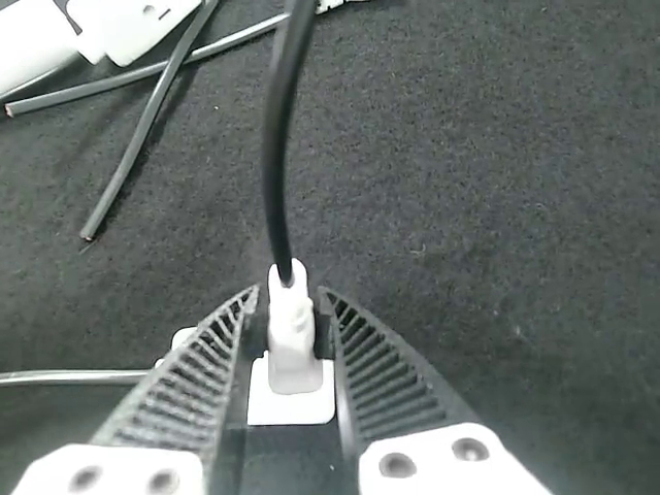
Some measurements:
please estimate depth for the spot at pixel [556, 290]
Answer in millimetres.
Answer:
146 mm
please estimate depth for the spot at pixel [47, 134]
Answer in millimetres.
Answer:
195 mm
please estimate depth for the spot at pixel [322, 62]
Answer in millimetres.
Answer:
187 mm
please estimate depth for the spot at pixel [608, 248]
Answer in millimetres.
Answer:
148 mm
